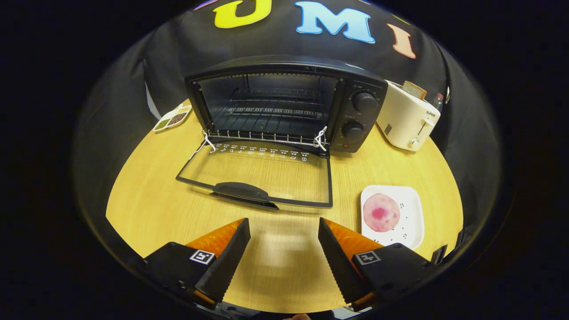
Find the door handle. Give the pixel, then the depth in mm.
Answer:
(242, 192), 186 mm

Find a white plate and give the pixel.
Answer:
(411, 218)

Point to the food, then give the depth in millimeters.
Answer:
[381, 212], 195 millimeters

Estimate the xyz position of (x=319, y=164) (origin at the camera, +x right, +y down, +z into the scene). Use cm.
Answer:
(6.1, 0.3, 27.7)

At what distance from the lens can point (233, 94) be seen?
0.32 m

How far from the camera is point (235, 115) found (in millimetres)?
328

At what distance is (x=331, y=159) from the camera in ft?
0.95

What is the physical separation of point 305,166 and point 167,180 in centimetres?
30.4

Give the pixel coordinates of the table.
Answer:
(146, 209)

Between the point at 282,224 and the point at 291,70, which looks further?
the point at 282,224

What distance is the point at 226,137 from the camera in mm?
259

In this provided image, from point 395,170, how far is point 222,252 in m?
0.35

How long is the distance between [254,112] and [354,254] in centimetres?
37.0

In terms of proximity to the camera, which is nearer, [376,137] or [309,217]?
[309,217]

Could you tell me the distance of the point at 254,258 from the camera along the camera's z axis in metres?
0.15

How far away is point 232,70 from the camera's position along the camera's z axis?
0.505ft

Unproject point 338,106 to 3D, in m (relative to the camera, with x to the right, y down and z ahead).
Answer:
(0.077, -0.098, 0.195)

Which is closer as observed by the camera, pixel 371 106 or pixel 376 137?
pixel 371 106

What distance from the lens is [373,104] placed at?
0.16 m

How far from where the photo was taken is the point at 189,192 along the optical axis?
0.723 feet

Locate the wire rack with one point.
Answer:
[266, 113]

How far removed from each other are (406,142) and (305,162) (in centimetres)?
28.0

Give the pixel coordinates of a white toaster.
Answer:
(406,120)
